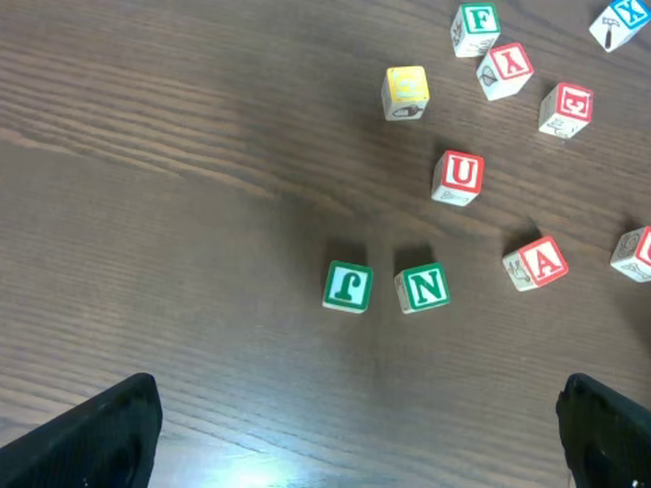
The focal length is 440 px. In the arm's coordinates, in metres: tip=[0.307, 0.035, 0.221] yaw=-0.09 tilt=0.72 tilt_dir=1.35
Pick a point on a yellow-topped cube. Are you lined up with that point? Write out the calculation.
Yellow-topped cube: pixel (404, 92)
Going straight down, the gripper lands at: (316, 372)
Gap right in the image ≈ 0.060 m
Gap up in the image ≈ 0.209 m
Image right, in the arm's axes = (cos(yaw), sin(yaw)) = (cos(-0.09), sin(-0.09)) = (0.996, -0.090)
Image up, in the arm's axes = (-sin(yaw), cos(yaw)) = (0.090, 0.996)
Move = gap right × image right + gap up × image up = 0.060 × (0.996, -0.090) + 0.209 × (0.090, 0.996) = (0.079, 0.203) m
Goal = tip + move = (0.307, 0.035) + (0.079, 0.203) = (0.386, 0.238) m
Distance to move = √(0.079² + 0.203²) = 0.218 m
Lined up (within 0.02 m)? 0.218 ≥ 0.02, so no
